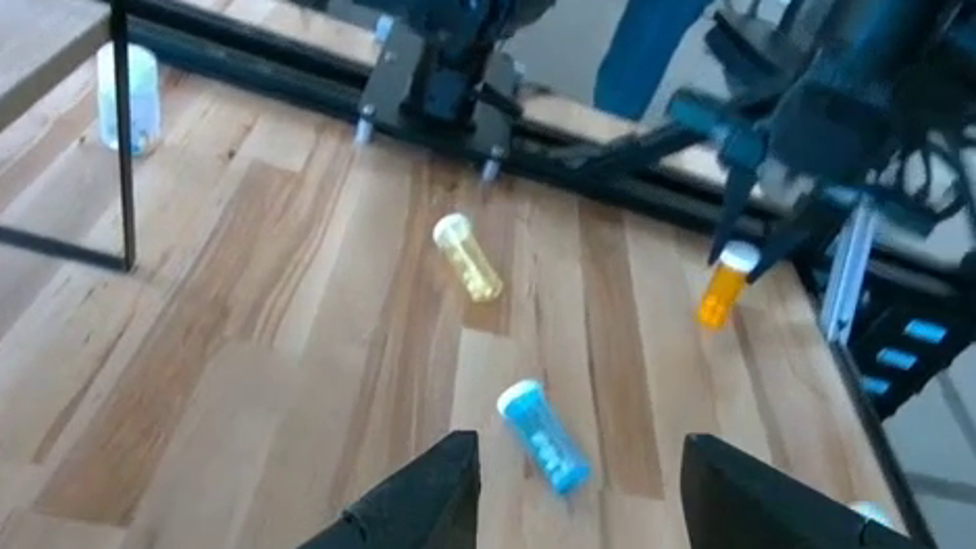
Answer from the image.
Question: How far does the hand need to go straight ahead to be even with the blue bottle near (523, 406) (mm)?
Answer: 254 millimeters

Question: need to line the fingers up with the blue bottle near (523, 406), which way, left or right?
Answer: Left

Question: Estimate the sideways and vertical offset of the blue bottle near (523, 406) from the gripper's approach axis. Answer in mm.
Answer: Left by 15 millimeters, then down by 106 millimeters

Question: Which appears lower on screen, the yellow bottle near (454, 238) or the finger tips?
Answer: The finger tips

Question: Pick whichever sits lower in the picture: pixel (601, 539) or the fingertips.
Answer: Pixel (601, 539)

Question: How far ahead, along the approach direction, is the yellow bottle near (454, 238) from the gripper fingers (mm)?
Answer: 370 millimeters

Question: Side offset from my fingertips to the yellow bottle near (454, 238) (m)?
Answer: Left by 0.064 meters

